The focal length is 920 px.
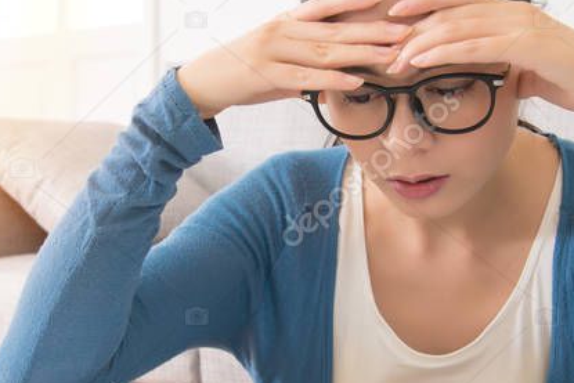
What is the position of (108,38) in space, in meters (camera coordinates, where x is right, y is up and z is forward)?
(-0.60, 0.52, 3.16)

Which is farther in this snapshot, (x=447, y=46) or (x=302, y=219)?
(x=302, y=219)

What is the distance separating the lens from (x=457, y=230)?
3.48ft

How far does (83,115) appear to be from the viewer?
3.21m

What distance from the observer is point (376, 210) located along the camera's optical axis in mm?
1083

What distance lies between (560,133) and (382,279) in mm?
921

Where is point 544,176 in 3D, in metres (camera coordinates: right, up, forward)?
(0.29, 0.02, 1.04)

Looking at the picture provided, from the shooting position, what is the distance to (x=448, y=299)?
1.02m

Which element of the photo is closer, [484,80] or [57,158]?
[484,80]

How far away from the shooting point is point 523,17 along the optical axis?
81 centimetres

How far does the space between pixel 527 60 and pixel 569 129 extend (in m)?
1.06

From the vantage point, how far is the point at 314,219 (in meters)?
1.05

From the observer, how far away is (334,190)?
1.06 m

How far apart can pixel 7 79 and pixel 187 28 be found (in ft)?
2.88

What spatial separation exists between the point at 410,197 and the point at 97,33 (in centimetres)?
246

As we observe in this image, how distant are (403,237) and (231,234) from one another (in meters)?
0.20

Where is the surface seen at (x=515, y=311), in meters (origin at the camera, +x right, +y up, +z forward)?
(0.24, -0.13, 0.95)

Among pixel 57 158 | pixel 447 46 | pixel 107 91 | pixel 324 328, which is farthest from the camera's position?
pixel 107 91

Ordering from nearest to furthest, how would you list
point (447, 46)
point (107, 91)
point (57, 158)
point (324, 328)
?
1. point (447, 46)
2. point (324, 328)
3. point (57, 158)
4. point (107, 91)

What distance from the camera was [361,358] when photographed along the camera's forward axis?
979 millimetres

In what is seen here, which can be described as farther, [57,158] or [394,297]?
[57,158]

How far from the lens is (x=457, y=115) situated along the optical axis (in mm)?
870

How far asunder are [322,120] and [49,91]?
2.59 metres
